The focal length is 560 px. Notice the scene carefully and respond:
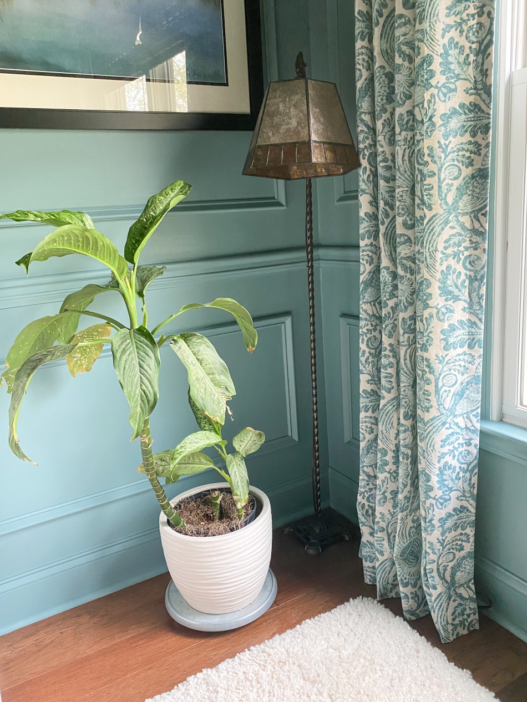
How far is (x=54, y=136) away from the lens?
158cm

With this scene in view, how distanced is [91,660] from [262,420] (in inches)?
35.8

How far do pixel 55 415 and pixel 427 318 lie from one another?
111cm

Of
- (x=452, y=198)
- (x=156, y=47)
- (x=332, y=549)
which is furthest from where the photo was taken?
(x=332, y=549)

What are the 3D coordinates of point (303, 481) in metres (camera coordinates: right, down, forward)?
(0.15, 0.50, 2.19)

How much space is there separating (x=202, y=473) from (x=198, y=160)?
1054 mm

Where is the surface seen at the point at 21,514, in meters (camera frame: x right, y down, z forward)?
(-0.72, 0.49, 1.69)

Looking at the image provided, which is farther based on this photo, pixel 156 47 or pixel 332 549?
pixel 332 549

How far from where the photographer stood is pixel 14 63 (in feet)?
4.91

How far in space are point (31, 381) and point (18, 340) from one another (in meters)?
0.31

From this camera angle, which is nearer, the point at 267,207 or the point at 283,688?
the point at 283,688

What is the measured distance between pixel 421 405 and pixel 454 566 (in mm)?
464

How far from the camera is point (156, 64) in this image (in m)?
1.67

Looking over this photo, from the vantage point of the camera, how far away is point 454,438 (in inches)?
56.7

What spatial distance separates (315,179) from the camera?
2.02 m

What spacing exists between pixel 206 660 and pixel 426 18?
1690mm

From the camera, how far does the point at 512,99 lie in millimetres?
1340

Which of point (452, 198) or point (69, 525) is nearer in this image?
point (452, 198)

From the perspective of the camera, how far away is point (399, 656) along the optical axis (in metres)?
1.49

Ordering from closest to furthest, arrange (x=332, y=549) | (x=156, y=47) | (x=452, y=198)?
1. (x=452, y=198)
2. (x=156, y=47)
3. (x=332, y=549)

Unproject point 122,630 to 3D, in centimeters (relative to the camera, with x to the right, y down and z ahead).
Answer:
(-42, 83, 169)

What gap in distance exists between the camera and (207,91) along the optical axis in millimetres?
1759

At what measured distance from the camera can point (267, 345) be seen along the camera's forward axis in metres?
2.02
